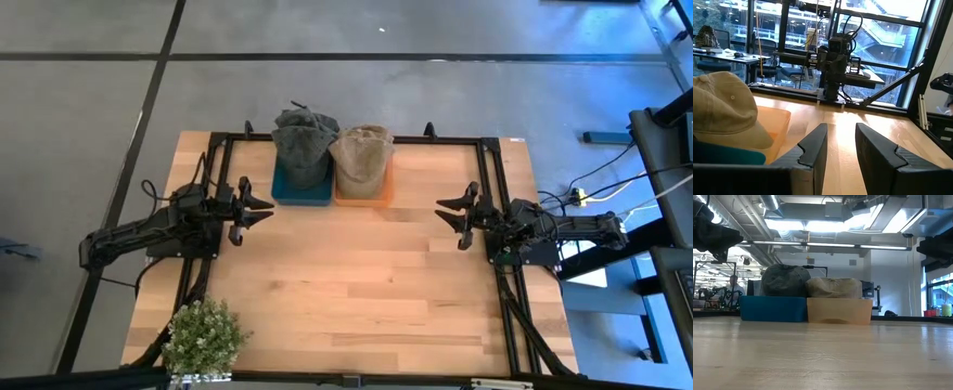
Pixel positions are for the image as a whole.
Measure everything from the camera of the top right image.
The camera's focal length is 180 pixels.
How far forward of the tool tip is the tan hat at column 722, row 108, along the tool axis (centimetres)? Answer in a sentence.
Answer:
Along the gripper's pointing direction, the tan hat at column 722, row 108 lies ahead of the fingertips by 17.8 cm.
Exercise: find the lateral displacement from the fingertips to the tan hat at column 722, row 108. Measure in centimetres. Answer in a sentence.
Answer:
Seen from the wrist camera, the tan hat at column 722, row 108 is offset from the fingertips by 18.0 cm to the left.
